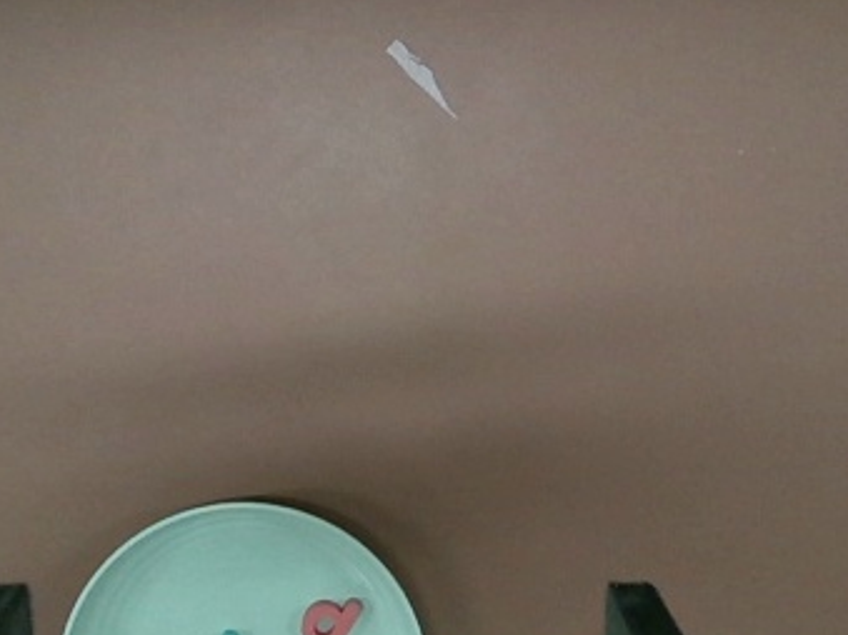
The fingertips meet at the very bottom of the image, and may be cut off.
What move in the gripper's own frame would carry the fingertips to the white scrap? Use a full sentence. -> To land the fingertips on the white scrap, translate the gripper 20 millimetres to the right, 131 millimetres up and 390 millimetres forward.
